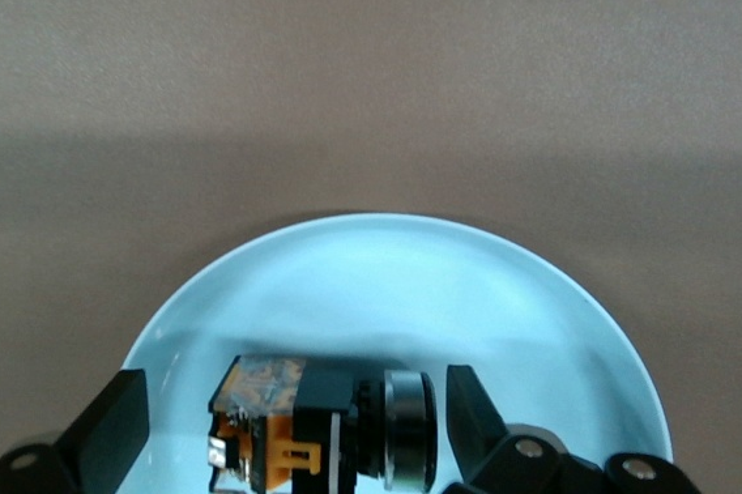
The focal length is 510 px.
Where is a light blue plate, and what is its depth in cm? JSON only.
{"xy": [427, 294], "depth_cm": 17.2}
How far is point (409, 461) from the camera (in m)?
0.144
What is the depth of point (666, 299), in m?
0.170
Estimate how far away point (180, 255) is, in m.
0.178
